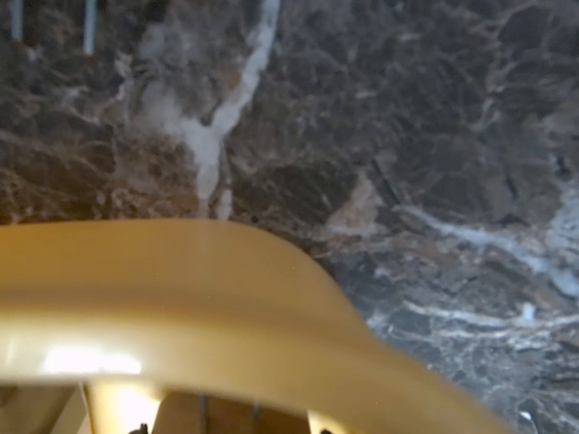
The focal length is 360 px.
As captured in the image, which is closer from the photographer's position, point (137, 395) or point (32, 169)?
point (32, 169)

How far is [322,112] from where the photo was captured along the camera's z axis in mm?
86

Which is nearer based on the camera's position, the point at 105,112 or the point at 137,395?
the point at 105,112

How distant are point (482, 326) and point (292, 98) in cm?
7.7

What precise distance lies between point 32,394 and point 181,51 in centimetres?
9.2

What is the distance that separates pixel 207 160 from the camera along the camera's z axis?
85mm

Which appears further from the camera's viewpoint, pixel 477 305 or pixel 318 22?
pixel 477 305

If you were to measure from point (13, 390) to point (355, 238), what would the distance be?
0.100 m

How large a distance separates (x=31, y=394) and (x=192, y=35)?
0.096 metres

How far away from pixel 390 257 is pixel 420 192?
16mm

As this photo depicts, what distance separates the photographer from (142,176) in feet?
0.276

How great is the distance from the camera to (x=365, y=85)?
0.086 meters

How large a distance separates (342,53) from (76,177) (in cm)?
6.7

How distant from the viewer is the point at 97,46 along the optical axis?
7.6cm

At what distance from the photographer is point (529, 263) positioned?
0.103 metres

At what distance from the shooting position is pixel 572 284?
0.106 meters

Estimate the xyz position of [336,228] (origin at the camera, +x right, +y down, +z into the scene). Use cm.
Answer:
(1.1, 0.3, 9.4)

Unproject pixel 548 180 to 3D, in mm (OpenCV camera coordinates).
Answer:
(59, -7, 97)

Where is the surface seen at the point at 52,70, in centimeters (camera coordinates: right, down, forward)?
(-5.4, -3.1, 7.5)

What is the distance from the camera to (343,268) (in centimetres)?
9.7

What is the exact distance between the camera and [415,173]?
0.093 metres
